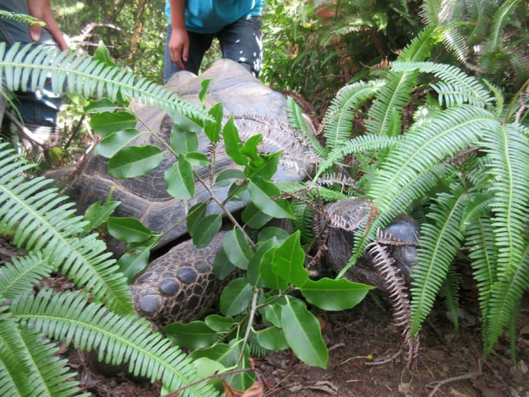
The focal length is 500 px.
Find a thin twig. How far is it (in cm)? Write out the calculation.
Location: (204, 380)
Endpoints: (162, 395), (249, 368)
Size in the image = sqrt((249 - 162)^2 + (395 - 368)^2) = 91 px
Physical size: about 13.8 cm
Depth = focal length * physical size / size in the image = 500 * 13.8 / 91 = 75.8 cm
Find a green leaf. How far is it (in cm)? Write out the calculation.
Location: (334, 293)
Endpoints: (301, 292), (372, 289)
Size in the image = sqrt((372 - 301)^2 + (292 - 289)^2) = 71 px
Physical size: about 11.7 cm
Depth = focal length * physical size / size in the image = 500 * 11.7 / 71 = 82.4 cm
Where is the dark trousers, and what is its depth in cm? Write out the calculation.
Location: (231, 46)
Endpoints: (164, 59), (262, 38)
Size in the image = sqrt((262 - 164)^2 + (59 - 38)^2) = 100 px
Physical size: about 43.1 cm
Depth = focal length * physical size / size in the image = 500 * 43.1 / 100 = 215.5 cm
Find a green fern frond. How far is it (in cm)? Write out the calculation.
Location: (421, 163)
Endpoints: (341, 272), (473, 107)
Size in the image = sqrt((473 - 341)^2 + (272 - 107)^2) = 211 px
Physical size: about 43.7 cm
Depth = focal length * physical size / size in the image = 500 * 43.7 / 211 = 103.6 cm
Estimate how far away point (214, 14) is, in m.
2.014
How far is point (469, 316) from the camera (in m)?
1.261
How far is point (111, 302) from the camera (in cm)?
78.0
